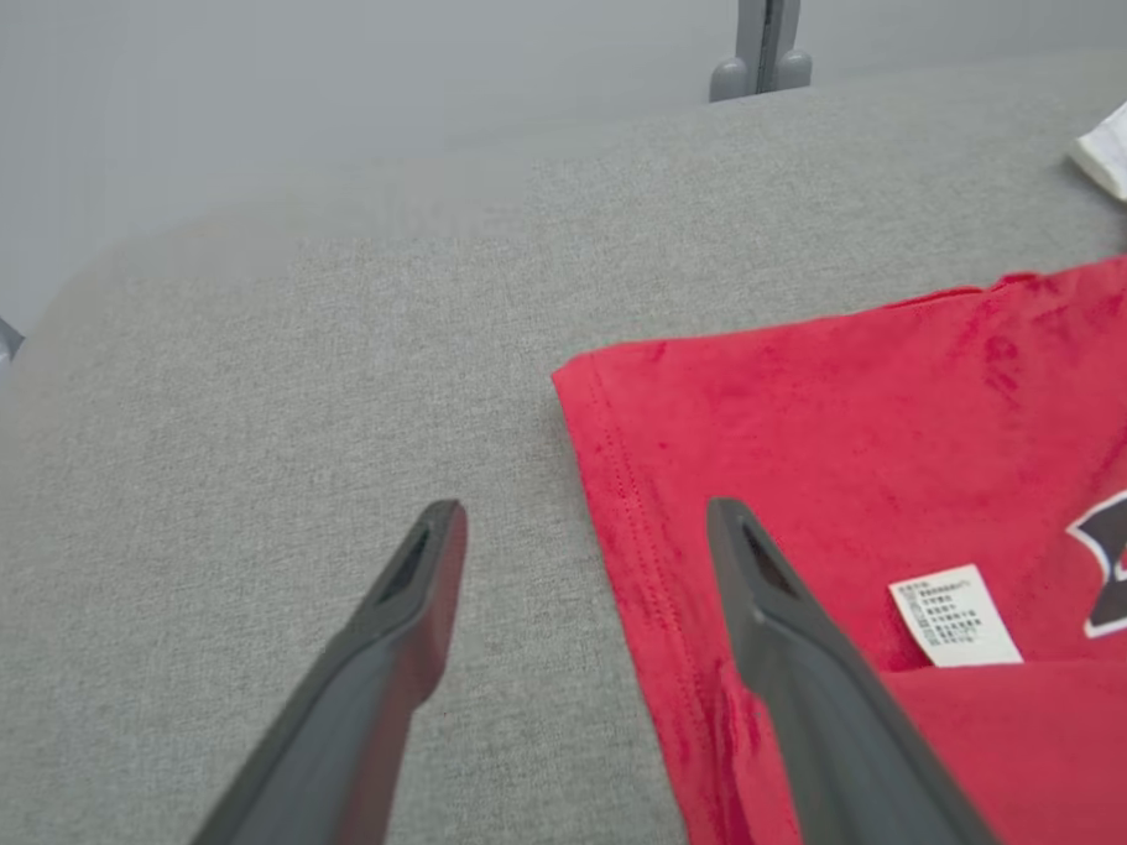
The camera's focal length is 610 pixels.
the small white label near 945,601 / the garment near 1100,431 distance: 9 centimeters
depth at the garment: 20 centimeters
